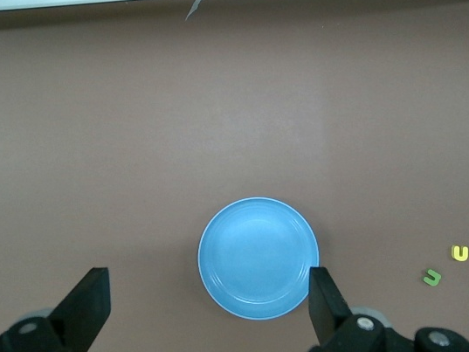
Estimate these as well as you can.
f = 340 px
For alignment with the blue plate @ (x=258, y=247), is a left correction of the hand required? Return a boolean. false
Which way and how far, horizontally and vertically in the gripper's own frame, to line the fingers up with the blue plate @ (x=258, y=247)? You'd move 0.056 metres right and 0.145 metres down.
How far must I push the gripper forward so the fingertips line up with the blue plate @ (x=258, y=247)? Estimated 0.398 metres.
